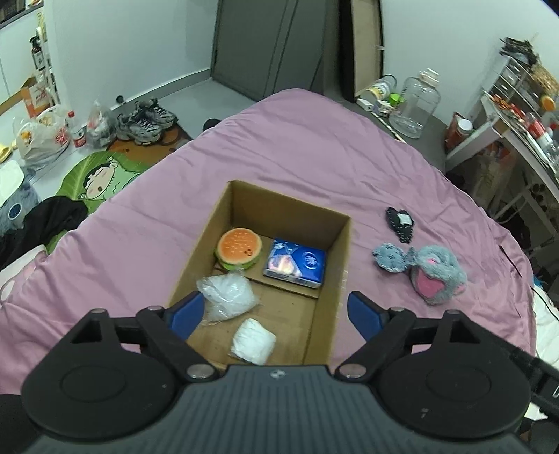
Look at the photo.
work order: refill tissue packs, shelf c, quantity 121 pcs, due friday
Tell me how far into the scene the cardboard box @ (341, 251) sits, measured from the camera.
around 28.1 cm

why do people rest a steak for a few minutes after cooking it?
so it keeps more of its juices

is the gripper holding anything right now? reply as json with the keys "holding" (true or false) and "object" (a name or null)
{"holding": false, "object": null}

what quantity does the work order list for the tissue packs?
121 pcs

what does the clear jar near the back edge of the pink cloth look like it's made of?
clear glass or plastic

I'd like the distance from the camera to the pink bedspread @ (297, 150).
around 47.3 cm

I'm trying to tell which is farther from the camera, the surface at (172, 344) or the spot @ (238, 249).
the spot @ (238, 249)

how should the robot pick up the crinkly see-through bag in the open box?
pinch it gently from above

